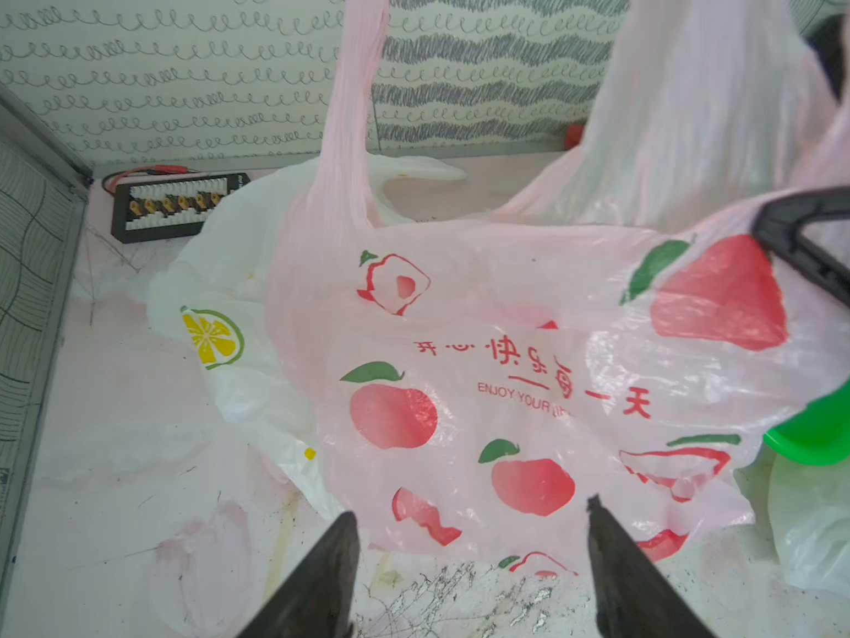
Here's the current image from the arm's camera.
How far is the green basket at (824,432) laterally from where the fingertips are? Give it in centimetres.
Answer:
34.3cm right
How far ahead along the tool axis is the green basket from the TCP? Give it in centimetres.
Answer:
21.4cm
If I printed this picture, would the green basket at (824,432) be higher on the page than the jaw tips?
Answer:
yes
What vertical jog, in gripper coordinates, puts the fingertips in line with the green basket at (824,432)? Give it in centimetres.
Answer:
16.6cm down
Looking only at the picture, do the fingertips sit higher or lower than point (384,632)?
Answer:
higher
